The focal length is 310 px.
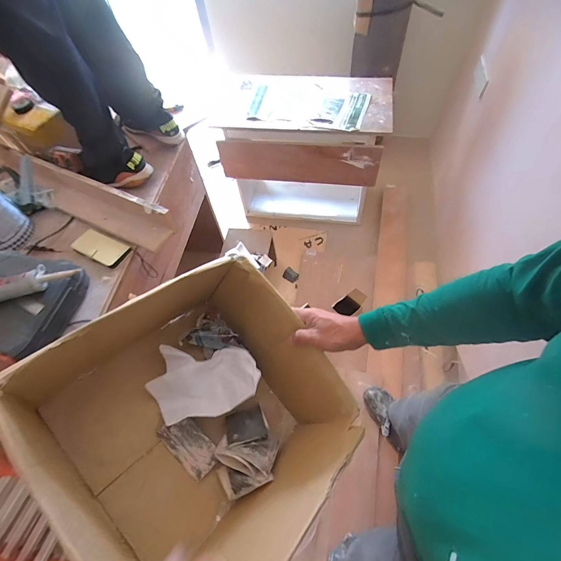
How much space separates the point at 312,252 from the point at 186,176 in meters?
0.747

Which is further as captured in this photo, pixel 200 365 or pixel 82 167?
pixel 82 167

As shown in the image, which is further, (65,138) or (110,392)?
(65,138)

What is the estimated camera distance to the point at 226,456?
51.6cm

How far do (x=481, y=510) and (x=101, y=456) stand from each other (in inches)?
20.25

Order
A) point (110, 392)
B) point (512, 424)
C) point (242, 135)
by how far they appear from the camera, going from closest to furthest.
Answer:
point (512, 424), point (110, 392), point (242, 135)

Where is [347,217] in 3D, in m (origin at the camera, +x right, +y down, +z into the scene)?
(0.397, -0.376, 1.822)

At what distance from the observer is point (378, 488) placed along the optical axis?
1.091 m

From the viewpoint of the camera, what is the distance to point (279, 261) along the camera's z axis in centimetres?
167.7

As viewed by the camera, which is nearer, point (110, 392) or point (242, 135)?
point (110, 392)

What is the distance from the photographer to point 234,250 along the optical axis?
140.9cm

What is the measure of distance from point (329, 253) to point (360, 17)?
1137mm

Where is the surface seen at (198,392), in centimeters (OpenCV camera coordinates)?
(-14.7, 20.0, 55.0)

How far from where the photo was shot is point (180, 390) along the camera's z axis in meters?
0.545

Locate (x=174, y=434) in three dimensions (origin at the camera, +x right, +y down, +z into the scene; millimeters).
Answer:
(-185, 269, 538)

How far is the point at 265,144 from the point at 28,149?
36.03 inches

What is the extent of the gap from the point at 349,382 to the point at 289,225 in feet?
3.145

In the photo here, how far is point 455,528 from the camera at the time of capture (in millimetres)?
271

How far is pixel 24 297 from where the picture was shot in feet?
2.422

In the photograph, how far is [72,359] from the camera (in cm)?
50.1

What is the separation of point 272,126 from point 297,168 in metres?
0.223

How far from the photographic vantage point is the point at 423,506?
32.6 cm

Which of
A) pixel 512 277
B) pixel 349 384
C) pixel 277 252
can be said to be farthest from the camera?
pixel 277 252
